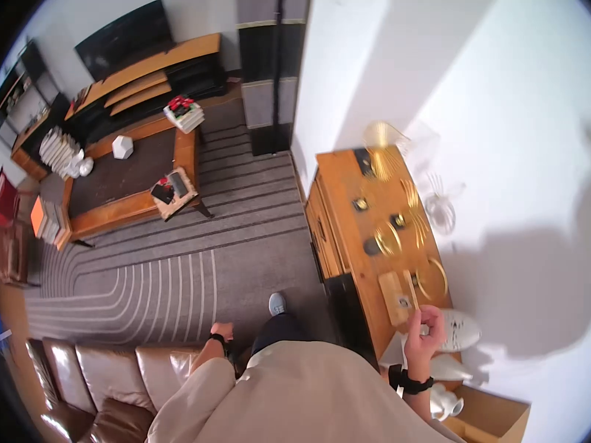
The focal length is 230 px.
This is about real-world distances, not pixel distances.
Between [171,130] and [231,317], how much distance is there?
1.39m

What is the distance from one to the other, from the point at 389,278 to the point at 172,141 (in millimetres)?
1492

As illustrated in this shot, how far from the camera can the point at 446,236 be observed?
77.9 centimetres

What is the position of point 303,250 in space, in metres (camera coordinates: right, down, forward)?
(0.057, 0.207, 1.630)

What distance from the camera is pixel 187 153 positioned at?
1.29m

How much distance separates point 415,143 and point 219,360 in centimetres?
99.7

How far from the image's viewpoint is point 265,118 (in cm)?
135.2

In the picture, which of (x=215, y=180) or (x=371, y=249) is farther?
(x=215, y=180)

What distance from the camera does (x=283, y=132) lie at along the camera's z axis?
63.33 inches

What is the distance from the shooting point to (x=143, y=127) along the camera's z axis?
132.2 cm

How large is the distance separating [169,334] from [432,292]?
1.70 meters

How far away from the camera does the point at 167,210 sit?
114.0 centimetres

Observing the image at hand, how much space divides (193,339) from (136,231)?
0.89m

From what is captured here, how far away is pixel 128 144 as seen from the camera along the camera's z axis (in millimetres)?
1161

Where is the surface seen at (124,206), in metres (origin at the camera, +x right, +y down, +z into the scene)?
(-1.054, -0.092, 1.104)

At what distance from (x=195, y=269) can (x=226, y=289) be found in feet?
0.91

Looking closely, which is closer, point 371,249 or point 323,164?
point 371,249

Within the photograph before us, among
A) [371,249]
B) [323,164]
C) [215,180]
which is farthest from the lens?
[215,180]

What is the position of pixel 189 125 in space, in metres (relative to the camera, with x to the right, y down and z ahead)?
(-0.701, -0.622, 1.272)

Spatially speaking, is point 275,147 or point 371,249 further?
point 275,147

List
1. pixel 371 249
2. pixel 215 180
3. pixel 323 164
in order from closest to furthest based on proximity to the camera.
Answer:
pixel 371 249, pixel 323 164, pixel 215 180

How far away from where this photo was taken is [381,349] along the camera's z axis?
698 mm

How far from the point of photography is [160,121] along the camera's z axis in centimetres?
133.5
